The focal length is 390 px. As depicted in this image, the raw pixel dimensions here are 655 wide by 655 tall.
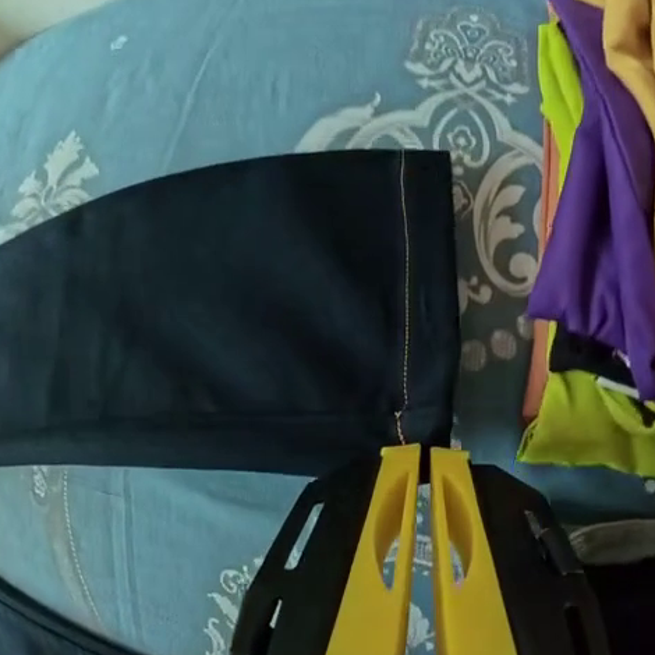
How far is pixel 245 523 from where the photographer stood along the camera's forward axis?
263 mm

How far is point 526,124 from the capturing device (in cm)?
30.4

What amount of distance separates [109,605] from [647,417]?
1.443ft

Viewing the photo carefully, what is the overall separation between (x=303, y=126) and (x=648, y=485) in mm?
406

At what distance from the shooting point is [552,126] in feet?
0.800

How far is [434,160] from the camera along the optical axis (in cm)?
28.4

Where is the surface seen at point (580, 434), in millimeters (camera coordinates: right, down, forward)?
(142, 53, 186)

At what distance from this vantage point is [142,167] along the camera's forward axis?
1.195 ft

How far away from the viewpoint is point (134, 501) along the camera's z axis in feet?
0.943

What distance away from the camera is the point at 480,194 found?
29.3 cm

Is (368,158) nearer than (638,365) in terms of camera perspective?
No

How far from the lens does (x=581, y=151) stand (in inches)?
6.32

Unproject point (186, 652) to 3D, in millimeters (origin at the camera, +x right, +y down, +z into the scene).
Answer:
(-139, 253, 248)

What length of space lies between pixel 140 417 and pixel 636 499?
1.209 feet

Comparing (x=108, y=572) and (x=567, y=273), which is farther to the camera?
(x=108, y=572)

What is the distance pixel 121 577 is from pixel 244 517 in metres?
0.140

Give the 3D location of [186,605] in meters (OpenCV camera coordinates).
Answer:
(-0.128, 0.206, 0.256)

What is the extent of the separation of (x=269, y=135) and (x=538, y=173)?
0.222 meters

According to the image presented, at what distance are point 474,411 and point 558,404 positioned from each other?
69 mm

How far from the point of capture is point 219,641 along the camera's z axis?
0.244m
